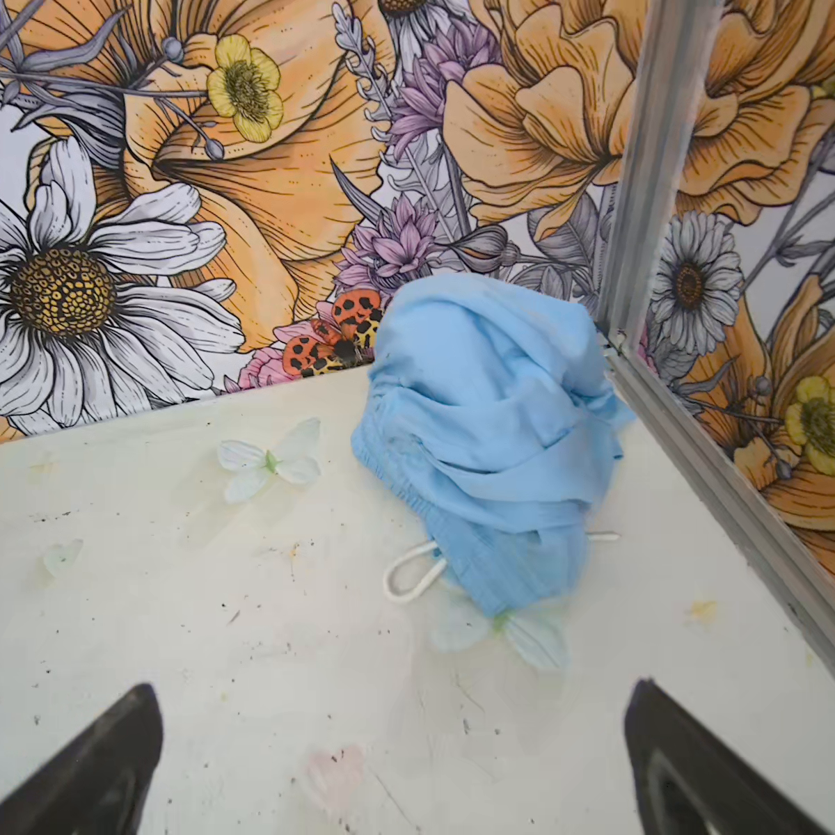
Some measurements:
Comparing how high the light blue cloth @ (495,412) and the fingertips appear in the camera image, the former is higher.
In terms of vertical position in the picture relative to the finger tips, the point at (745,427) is further up.
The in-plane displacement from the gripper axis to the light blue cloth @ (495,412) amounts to 2.6 inches right and 1.0 inches down.
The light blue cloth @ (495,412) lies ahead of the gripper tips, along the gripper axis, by 7.7 inches.
